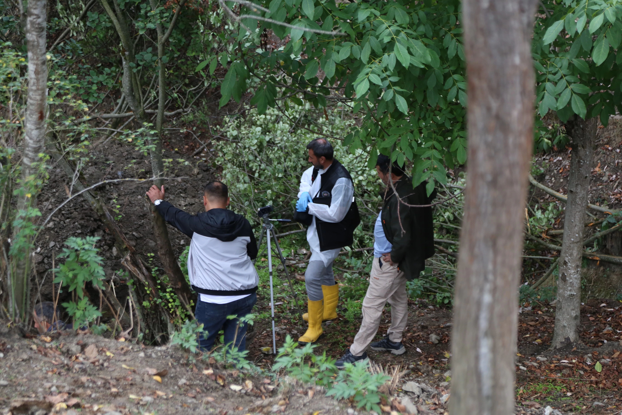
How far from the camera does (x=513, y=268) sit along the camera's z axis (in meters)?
2.79

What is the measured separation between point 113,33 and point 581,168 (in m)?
10.9

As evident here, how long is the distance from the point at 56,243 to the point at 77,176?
9.74 ft

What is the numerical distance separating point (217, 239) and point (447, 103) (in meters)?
2.28

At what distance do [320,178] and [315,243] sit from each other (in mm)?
745

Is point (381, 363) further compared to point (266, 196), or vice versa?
point (266, 196)

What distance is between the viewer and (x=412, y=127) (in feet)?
26.3

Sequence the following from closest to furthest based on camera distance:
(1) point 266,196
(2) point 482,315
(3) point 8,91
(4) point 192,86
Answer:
(2) point 482,315, (3) point 8,91, (1) point 266,196, (4) point 192,86

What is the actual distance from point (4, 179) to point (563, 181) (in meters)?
11.7

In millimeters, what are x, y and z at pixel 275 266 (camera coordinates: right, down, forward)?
(-557, 922, 15492)

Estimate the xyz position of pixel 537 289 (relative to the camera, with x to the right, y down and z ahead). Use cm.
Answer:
(316, 115, 1368)

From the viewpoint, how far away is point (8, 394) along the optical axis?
5.31 m

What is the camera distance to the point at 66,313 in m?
10.6

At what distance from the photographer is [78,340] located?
22.7 feet

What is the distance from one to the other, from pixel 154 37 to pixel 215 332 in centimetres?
1059

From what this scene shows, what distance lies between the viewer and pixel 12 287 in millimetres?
6875

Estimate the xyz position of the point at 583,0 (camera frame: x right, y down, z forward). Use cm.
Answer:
(171, -129, 616)

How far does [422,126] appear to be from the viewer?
836 cm

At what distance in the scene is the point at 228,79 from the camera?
24.4 ft

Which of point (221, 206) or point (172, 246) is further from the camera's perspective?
point (172, 246)

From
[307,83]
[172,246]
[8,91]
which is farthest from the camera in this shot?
[172,246]

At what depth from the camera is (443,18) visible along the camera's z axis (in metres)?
7.79
